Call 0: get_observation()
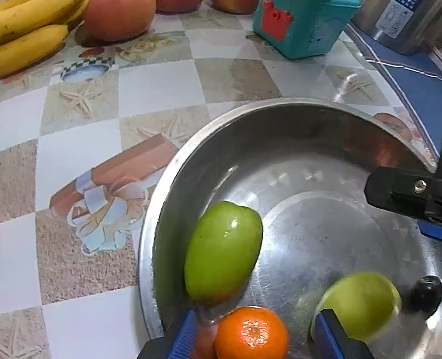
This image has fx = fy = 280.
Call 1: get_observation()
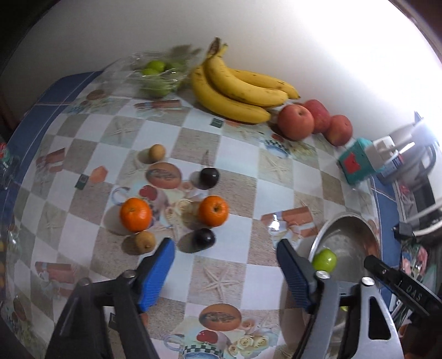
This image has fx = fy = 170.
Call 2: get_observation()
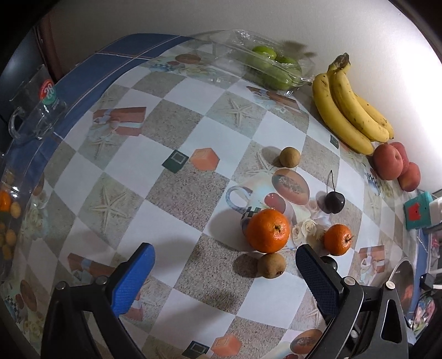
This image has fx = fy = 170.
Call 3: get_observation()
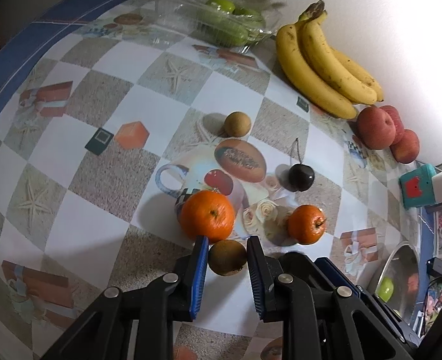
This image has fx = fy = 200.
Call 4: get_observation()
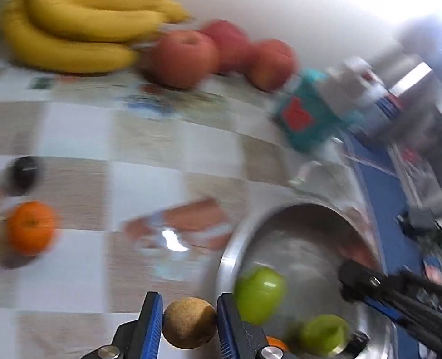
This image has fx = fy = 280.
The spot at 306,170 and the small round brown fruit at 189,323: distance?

28.4 cm

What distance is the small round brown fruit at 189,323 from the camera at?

10.6 cm

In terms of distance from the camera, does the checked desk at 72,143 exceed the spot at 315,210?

no

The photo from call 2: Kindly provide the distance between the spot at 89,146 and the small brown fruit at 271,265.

25.2 cm

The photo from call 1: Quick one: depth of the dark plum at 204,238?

18.3 cm

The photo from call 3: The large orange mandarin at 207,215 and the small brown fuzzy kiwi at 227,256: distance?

3.0 cm

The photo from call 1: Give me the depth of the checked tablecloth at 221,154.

25.4 cm

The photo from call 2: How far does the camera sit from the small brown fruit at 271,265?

13.6 cm

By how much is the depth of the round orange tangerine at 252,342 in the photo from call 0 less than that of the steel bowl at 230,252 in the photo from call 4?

8.7 cm

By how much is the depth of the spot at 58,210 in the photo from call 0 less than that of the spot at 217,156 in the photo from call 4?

12.1 cm

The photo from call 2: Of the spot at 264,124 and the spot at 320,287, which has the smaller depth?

the spot at 320,287

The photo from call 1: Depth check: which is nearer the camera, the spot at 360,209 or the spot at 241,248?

the spot at 241,248

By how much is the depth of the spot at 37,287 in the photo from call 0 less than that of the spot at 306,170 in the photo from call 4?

21.3 cm

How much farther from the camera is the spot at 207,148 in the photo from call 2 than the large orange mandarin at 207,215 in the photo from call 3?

5.8 cm

